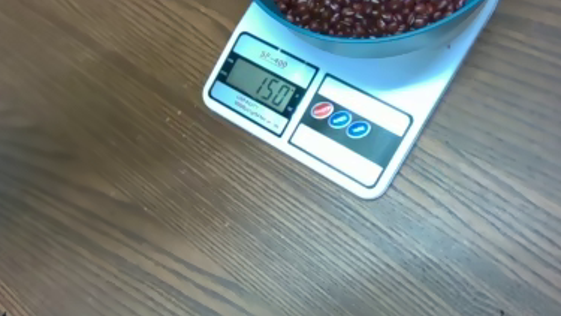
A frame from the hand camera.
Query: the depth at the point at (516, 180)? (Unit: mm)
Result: ~320 mm.
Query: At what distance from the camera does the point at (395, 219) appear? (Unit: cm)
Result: ~33.1 cm.
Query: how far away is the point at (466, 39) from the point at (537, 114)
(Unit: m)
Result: ~0.068 m.
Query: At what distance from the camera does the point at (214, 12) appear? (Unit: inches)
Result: ~15.6 in.
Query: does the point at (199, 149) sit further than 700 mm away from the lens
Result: Nope.
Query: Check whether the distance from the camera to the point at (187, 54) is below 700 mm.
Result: Yep.
